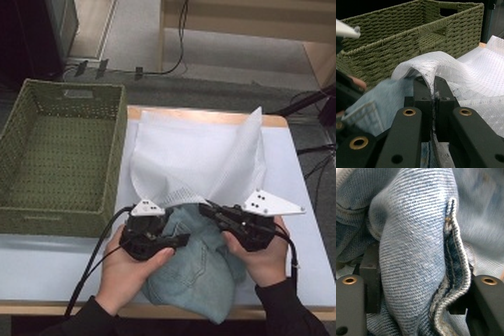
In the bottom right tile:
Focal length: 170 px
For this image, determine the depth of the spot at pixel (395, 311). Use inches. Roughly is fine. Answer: Somewhere near 3 in.
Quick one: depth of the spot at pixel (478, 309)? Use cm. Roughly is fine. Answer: 7 cm from the camera.
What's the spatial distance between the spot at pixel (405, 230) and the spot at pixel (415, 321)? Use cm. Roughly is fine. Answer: Looks like 4 cm.
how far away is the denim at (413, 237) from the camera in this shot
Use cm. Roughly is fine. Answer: Around 7 cm.
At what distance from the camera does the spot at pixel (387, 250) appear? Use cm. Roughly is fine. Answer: It's roughly 7 cm from the lens.
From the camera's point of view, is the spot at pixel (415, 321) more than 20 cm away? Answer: No
